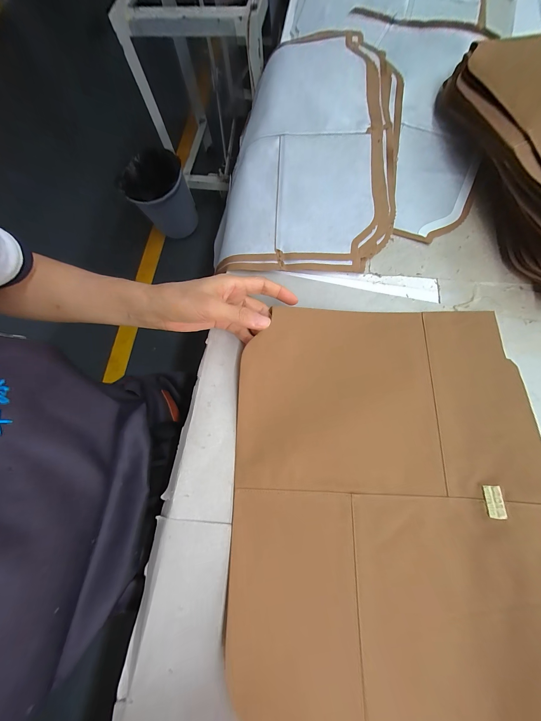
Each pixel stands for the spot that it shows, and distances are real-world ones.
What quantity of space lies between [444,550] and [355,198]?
1.370ft

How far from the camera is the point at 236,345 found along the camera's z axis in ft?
0.990

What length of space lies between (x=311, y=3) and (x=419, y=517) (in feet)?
2.864

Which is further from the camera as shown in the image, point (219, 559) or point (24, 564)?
point (219, 559)

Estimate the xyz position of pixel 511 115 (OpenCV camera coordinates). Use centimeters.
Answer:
(28.6, -29.1, 29.5)

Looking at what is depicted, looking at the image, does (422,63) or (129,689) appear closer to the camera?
(129,689)

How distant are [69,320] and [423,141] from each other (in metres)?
0.564

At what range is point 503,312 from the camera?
1.003ft

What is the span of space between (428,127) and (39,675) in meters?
0.764

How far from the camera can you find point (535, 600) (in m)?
0.221

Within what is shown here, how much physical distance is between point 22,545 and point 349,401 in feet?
0.964

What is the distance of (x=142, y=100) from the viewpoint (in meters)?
0.909

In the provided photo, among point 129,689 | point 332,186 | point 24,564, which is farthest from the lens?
point 332,186

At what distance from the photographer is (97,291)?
260 millimetres

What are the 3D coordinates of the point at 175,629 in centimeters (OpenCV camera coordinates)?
(-8.9, 25.2, 23.3)

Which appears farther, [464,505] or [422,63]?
[422,63]

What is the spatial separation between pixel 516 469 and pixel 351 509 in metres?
0.170

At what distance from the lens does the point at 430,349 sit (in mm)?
295

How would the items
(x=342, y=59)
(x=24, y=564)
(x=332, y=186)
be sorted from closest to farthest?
(x=24, y=564), (x=332, y=186), (x=342, y=59)

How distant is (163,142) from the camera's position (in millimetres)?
1064

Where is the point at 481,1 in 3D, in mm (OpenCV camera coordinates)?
(382, -650, 451)

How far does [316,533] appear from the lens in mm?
250

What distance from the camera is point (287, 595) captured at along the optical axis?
23.7 cm
